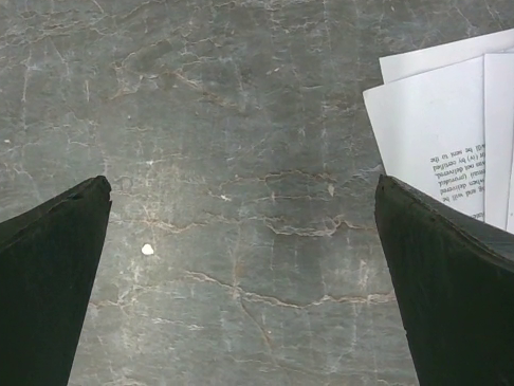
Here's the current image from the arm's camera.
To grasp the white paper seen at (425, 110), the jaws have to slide right.
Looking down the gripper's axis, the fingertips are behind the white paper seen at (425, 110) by 8.5 centimeters.
